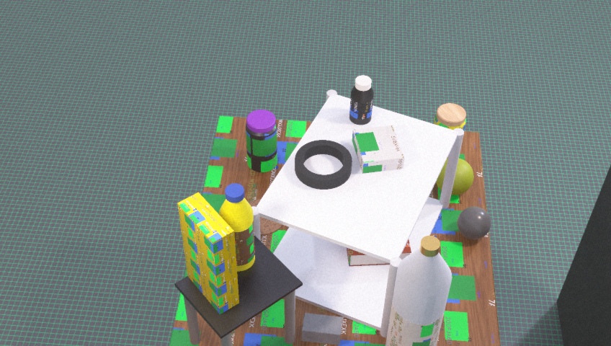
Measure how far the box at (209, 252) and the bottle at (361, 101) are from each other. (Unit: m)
0.48 m
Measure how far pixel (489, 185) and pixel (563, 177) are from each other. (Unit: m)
0.25 m
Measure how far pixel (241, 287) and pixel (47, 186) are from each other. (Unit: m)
1.45 m
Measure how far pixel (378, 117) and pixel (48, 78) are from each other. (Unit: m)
1.77 m
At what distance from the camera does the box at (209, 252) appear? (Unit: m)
1.26 m
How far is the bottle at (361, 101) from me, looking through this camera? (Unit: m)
1.58 m
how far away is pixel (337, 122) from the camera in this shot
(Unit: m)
1.63 m
